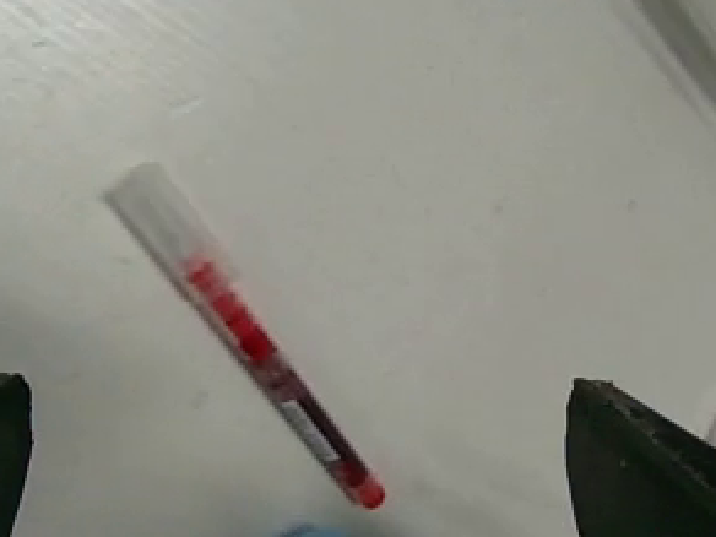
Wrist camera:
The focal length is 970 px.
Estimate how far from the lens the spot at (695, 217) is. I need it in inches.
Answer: 15.6 in from the camera.
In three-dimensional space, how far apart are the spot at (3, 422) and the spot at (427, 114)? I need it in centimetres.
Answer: Approximately 19.5 cm.
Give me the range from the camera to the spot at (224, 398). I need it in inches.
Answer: Depth: 11.1 in.
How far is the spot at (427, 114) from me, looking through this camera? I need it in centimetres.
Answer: Its depth is about 30.3 cm.
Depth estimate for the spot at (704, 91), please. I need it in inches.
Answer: Roughly 15.0 in.
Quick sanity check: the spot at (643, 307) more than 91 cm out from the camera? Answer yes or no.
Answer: no
